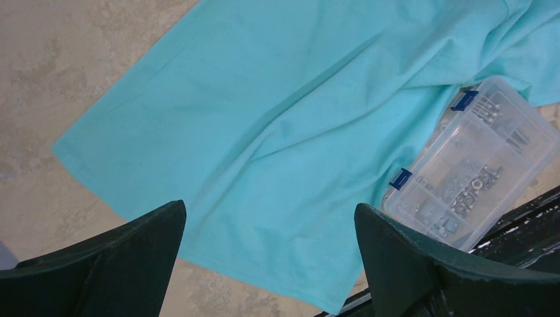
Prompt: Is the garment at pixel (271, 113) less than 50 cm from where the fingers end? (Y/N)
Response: Y.

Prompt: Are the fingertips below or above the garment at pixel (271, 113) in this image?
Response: Below.

